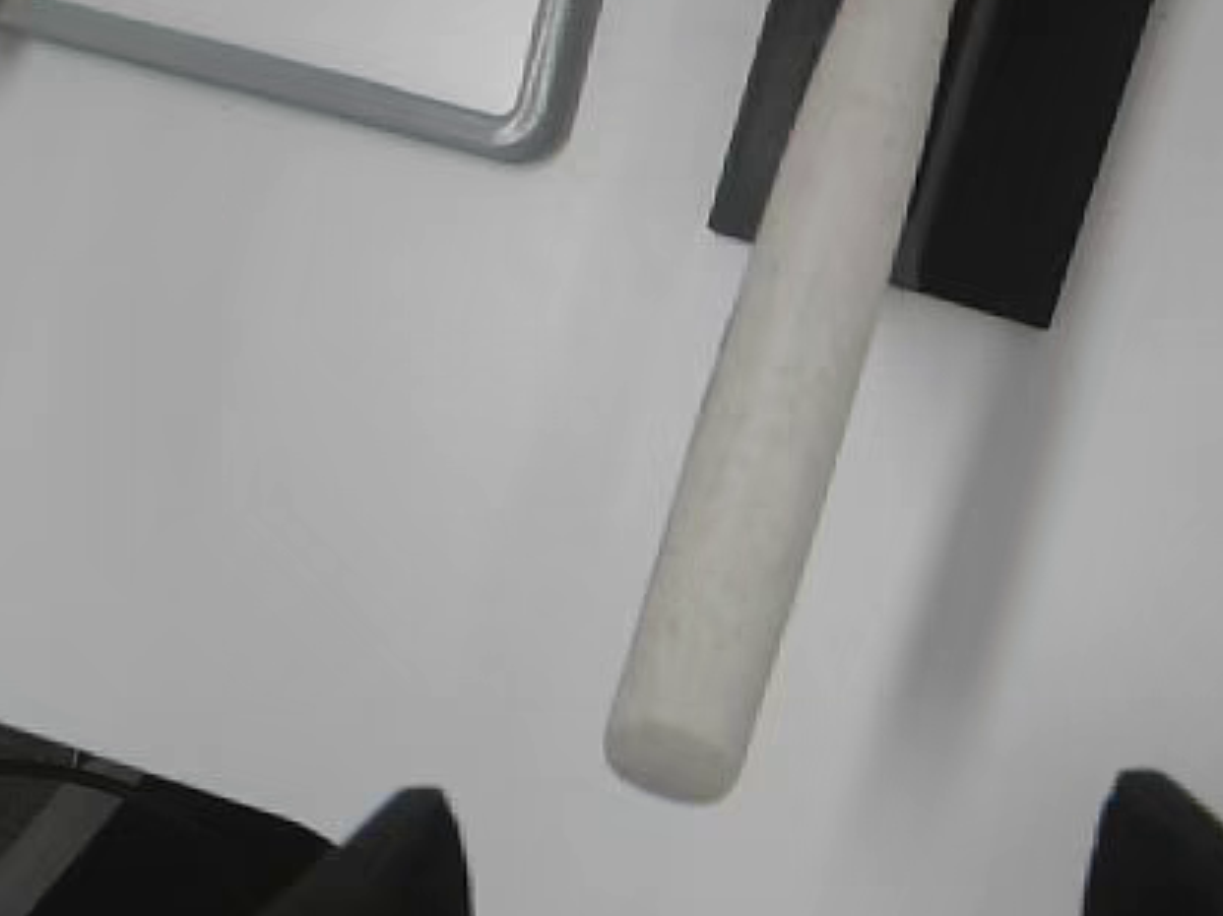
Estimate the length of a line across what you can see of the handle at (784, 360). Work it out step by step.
Actual size ≈ 1.8 cm
Edge pixels: (724, 342), (857, 382)
Apparent size = √((857 − 724)² + (382 − 342)²) = 139 px
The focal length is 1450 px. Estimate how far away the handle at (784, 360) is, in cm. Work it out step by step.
Distance = focal length × actual size ÷ apparent size = 1450 × 1.8 ÷ 139 = 18.8 cm
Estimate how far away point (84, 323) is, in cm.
33.5
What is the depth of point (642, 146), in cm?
31.9
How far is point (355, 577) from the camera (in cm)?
33.7
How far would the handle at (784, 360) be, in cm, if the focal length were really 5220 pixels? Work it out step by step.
Distance = focal length × actual size ÷ apparent size = 5220 × 1.8 ÷ 139 = 67.6 cm
